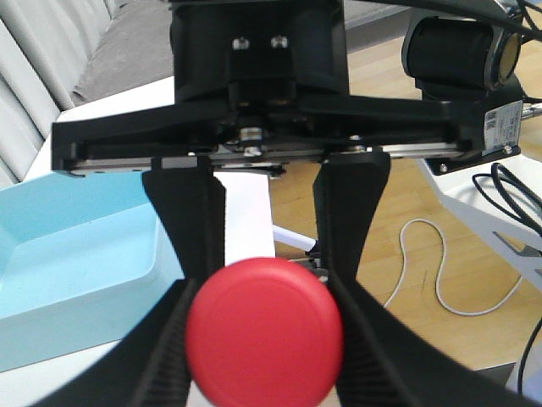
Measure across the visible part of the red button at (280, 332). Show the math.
True size ~ 3.9 cm
Opposite edges: (186, 332), (341, 332)
Apparent size = 341 - 186 = 155 px
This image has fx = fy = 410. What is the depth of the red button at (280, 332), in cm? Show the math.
Distance from the camera = focal length * true size / apparent size = 410 * 3.9 / 155 = 10.3 cm
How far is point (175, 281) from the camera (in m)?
0.105
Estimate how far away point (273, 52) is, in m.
0.133
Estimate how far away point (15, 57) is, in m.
0.891
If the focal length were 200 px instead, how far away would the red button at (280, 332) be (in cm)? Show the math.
Distance from the camera = focal length * true size / apparent size = 200 * 3.9 / 155 = 5.0 cm
